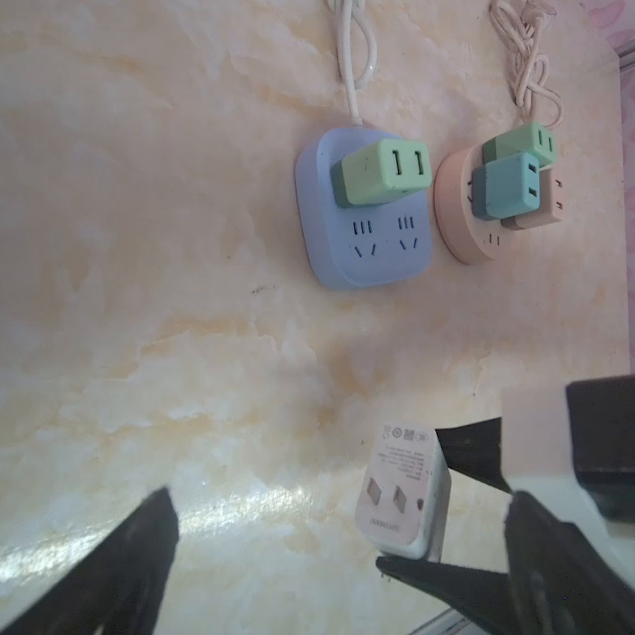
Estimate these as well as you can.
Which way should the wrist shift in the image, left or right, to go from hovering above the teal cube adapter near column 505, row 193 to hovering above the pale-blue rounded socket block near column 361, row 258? left
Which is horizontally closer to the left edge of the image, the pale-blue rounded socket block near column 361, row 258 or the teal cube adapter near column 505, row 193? the pale-blue rounded socket block
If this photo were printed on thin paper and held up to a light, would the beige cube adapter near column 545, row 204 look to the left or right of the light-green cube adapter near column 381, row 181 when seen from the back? left
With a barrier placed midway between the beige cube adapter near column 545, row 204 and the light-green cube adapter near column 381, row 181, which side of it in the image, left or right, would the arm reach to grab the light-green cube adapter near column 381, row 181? left
